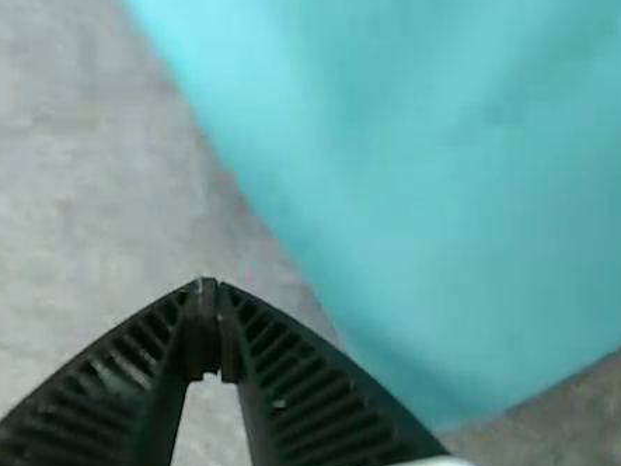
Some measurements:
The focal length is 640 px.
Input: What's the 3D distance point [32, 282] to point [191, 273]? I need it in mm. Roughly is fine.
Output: Approximately 38mm.
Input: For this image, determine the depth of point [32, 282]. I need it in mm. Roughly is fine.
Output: The camera is 148mm from point [32, 282].
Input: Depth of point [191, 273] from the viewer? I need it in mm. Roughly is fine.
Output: It's roughly 151mm from the lens.
